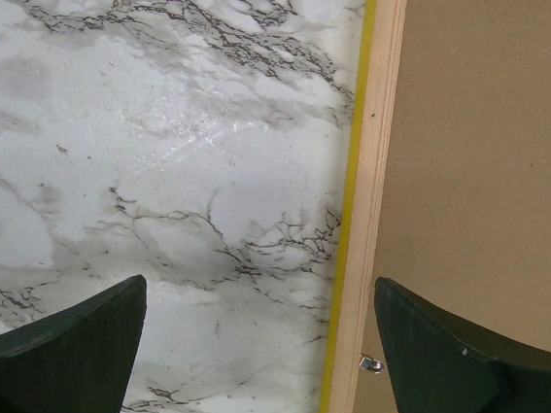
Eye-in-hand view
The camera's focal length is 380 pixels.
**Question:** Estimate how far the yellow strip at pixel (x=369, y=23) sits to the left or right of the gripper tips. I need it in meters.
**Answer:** 0.053 meters to the right, more or less.

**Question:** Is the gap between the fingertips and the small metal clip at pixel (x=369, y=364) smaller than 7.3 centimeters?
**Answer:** Nope.

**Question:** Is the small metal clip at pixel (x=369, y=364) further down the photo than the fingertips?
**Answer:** Yep.

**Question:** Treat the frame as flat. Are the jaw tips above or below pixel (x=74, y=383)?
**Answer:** The jaw tips appear above pixel (x=74, y=383) in the frame.

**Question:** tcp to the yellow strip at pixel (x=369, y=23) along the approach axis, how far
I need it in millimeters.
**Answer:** Looks like 121 millimeters.

